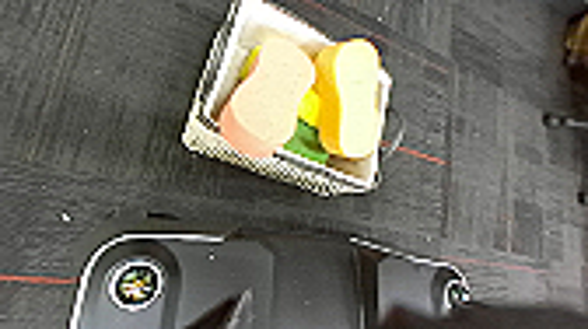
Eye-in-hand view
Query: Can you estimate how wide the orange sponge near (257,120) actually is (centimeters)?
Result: ~10.4 cm
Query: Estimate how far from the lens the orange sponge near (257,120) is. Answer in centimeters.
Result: ~49.0 cm
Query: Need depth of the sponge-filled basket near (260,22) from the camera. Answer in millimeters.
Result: ~631 mm
